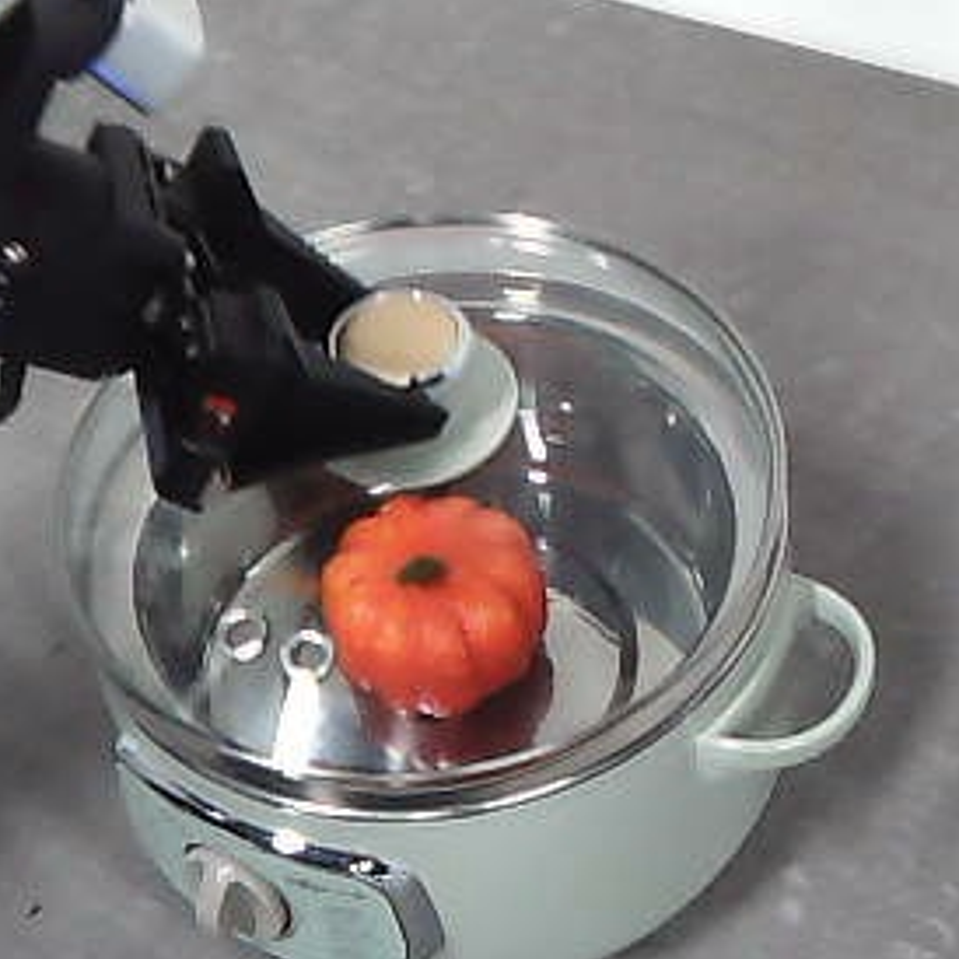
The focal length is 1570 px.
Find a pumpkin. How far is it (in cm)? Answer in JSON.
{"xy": [432, 603], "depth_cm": 53.5}
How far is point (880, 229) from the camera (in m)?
0.796
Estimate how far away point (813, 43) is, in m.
0.905
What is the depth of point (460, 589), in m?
0.538
